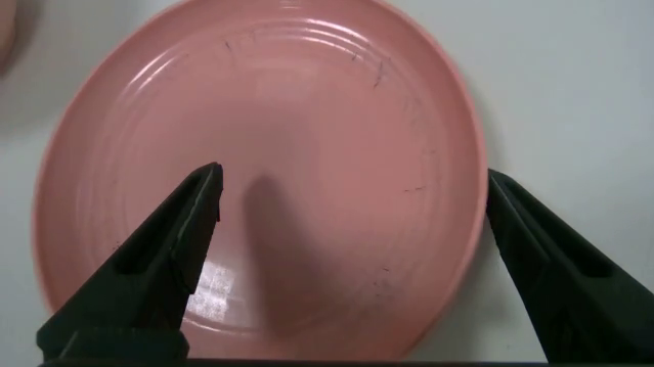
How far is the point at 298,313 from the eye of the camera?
0.133 metres

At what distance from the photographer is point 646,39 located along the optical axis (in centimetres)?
17.3

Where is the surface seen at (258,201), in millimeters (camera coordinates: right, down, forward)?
(-31, 8, 152)

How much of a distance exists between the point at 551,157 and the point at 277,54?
14.2 cm

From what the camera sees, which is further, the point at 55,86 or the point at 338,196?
the point at 55,86

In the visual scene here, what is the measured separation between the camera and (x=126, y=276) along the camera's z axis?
77mm

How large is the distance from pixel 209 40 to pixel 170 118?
4.4 centimetres

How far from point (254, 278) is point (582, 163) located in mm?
159

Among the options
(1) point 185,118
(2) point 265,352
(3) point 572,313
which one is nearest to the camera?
(3) point 572,313

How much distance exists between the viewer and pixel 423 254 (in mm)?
128

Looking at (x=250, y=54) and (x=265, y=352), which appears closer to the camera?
(x=265, y=352)

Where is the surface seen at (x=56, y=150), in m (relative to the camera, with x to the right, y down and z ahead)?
(-0.124, -0.015, 0.152)

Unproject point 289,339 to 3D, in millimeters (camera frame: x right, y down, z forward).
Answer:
(-15, 61, 129)

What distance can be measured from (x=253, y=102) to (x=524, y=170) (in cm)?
13.5

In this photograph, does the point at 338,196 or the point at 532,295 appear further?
the point at 338,196

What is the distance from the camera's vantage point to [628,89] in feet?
0.542

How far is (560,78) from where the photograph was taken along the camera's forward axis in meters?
0.171

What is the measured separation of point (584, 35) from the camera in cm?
17.8

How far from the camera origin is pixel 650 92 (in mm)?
163

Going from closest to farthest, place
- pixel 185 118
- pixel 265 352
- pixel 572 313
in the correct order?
pixel 572 313, pixel 265 352, pixel 185 118

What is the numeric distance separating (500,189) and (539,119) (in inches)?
3.14

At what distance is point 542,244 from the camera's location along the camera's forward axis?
9.1 centimetres

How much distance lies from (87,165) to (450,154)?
167mm
